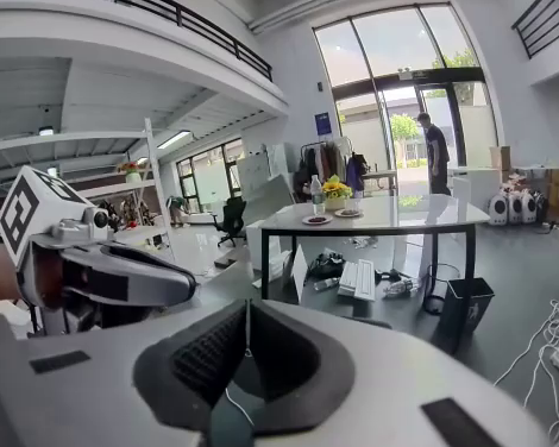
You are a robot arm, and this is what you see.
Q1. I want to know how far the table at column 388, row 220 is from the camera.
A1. about 0.78 m

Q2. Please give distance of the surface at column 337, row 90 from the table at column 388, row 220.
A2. about 4.06 m

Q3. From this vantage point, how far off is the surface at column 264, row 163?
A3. about 3.96 m

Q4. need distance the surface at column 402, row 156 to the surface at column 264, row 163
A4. about 3.07 m

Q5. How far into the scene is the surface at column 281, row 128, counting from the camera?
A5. about 3.92 m

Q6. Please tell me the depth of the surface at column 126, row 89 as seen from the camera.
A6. about 1.49 m

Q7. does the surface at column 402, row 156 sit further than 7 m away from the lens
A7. nope

